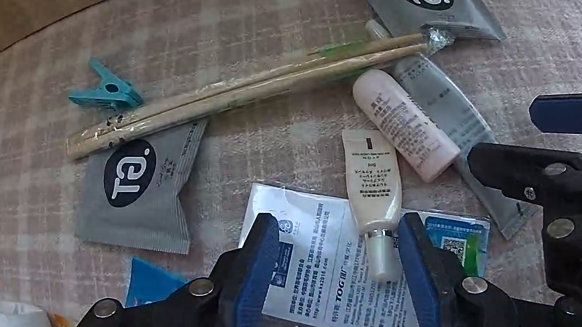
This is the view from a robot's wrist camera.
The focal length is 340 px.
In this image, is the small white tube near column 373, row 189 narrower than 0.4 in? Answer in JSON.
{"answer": false}
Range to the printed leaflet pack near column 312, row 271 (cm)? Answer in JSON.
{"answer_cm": 12.8}
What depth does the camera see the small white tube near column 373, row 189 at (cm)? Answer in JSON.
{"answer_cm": 13.4}
